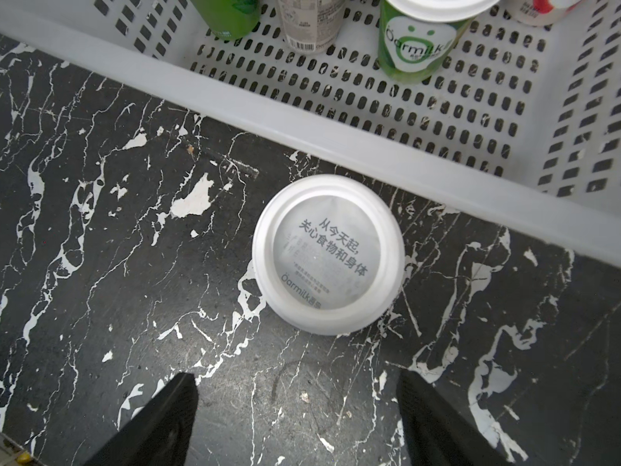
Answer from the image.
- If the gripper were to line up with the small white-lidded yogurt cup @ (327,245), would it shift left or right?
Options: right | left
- right
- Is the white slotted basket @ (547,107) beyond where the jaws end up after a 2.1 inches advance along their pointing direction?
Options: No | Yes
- Yes
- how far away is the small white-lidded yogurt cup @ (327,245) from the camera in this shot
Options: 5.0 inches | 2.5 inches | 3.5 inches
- 5.0 inches
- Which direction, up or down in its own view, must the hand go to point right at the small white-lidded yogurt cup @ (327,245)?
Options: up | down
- up
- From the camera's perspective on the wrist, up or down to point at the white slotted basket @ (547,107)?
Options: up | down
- up
